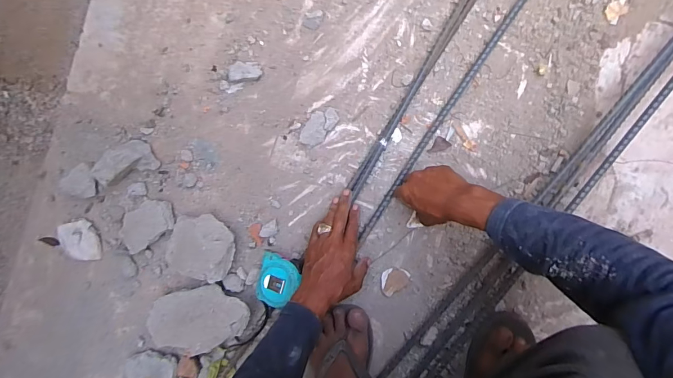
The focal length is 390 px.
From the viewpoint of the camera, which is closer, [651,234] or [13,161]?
[651,234]

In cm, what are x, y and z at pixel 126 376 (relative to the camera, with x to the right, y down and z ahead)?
(-37.4, 33.4, 69.8)

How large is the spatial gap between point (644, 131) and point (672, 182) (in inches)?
3.42

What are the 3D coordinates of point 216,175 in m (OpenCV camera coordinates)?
(-0.206, -0.023, 0.673)

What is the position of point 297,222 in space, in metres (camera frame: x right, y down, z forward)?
(-0.065, 0.057, 0.662)

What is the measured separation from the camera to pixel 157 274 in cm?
69.7

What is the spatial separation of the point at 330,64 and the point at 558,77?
353 millimetres

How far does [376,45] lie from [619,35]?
0.362 m

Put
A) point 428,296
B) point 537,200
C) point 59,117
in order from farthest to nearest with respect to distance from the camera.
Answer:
point 59,117 → point 428,296 → point 537,200

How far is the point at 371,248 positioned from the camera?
645 millimetres

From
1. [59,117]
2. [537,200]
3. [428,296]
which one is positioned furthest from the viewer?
[59,117]

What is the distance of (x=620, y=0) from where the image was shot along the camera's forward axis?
578mm

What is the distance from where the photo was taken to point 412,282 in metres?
0.642

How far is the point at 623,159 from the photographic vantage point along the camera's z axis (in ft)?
1.938

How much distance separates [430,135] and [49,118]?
682 mm

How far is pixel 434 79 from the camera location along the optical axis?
62.0 cm

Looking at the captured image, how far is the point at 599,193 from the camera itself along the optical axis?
0.600 metres

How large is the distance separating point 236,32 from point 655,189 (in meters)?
0.702

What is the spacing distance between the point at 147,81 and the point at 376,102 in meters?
0.397

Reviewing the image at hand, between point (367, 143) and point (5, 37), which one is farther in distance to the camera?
point (5, 37)

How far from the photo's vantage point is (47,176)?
28.28 inches

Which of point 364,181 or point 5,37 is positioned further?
point 5,37

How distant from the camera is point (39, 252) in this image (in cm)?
72.4
